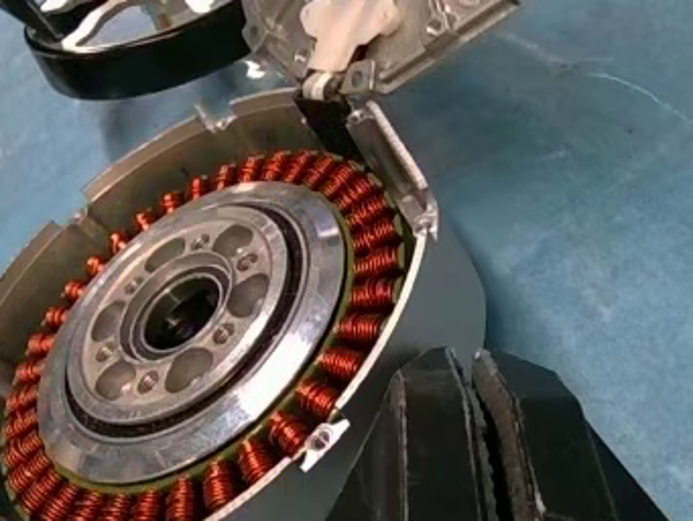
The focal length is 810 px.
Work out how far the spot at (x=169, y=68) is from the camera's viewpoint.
Close to 221 mm.
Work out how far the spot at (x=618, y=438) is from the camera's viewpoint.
Close to 116 mm.
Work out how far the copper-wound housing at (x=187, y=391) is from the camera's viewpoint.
Close to 119 mm.
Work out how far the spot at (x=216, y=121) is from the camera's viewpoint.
Close to 160 mm.
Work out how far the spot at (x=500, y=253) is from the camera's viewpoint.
Close to 150 mm.
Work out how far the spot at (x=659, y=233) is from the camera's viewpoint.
Close to 136 mm.
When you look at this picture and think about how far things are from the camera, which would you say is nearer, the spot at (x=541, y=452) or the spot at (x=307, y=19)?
That's the spot at (x=541, y=452).
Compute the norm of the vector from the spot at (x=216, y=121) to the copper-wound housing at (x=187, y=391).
Close to 62 mm.
